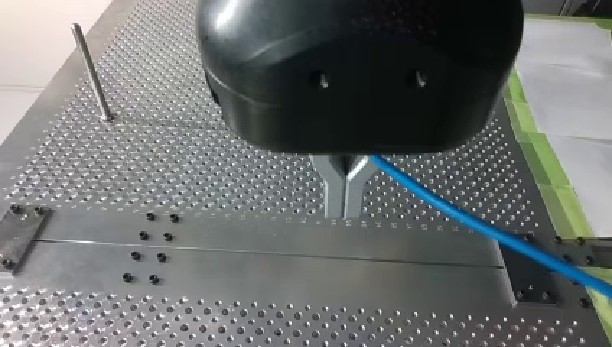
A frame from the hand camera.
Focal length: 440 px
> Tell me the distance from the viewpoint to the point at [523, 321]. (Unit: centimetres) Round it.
49 centimetres
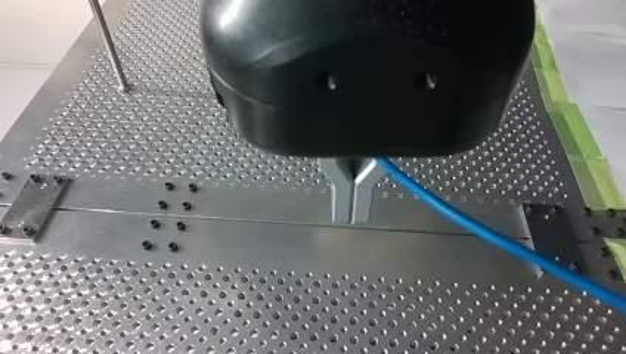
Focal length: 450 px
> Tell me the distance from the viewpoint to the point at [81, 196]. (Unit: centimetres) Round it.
56 centimetres
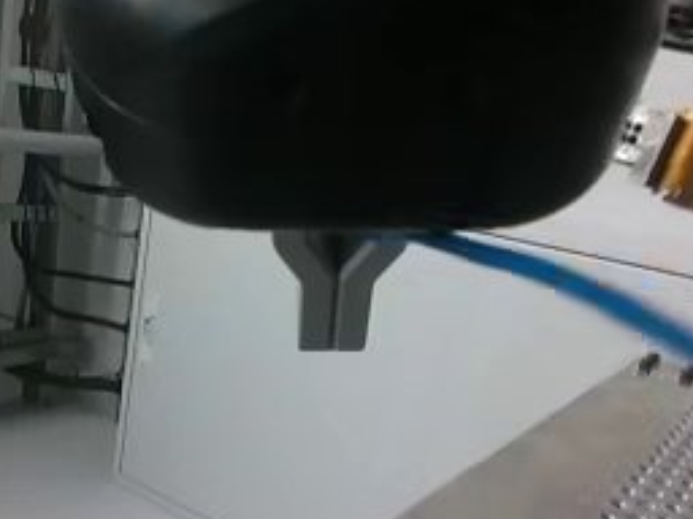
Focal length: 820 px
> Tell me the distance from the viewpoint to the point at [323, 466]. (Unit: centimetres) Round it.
142 centimetres
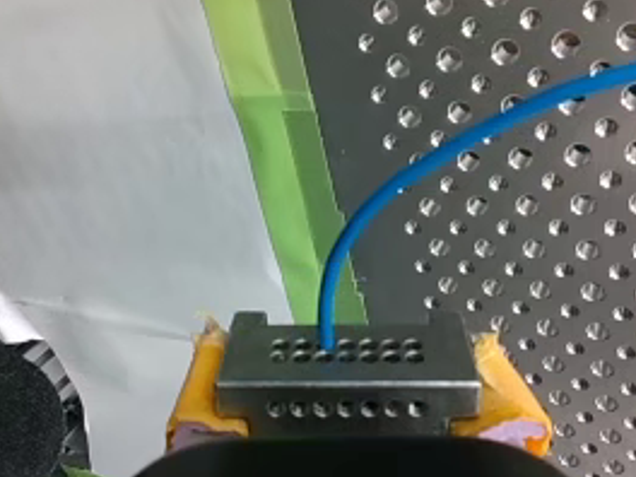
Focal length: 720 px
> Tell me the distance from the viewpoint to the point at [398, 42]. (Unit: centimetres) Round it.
26 centimetres
